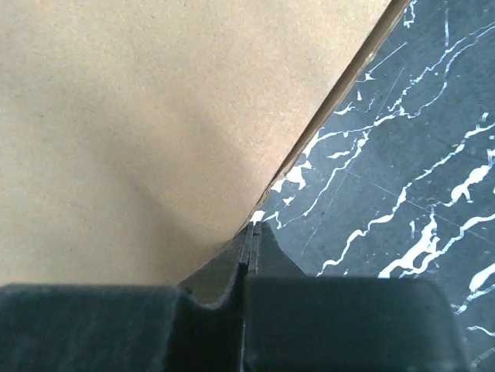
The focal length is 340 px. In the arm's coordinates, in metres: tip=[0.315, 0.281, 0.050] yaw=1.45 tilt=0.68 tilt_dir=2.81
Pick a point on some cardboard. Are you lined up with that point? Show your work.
Cardboard: at (131, 108)
Where the gripper would land if it went straight down: (244, 209)
Gap right in the picture: about -0.047 m
Gap up in the picture: about 0.053 m
Picture right, in the arm's axes = (cos(yaw), sin(yaw)) = (cos(1.45), sin(1.45)) = (0.121, 0.993)
Picture up, in the arm's axes = (-sin(yaw), cos(yaw)) = (-0.993, 0.121)
Move = gap right * picture right + gap up * picture up = -0.047 * (0.121, 0.993) + 0.053 * (-0.993, 0.121) = (-0.058, -0.040) m
Goal = tip + move = (0.315, 0.281) + (-0.058, -0.040) = (0.257, 0.241) m
Distance to move = sqrt((-0.058)^2 + (-0.040)^2) = 0.070 m
Lined up (within 0.02 m)? 0.070 >= 0.02, so no
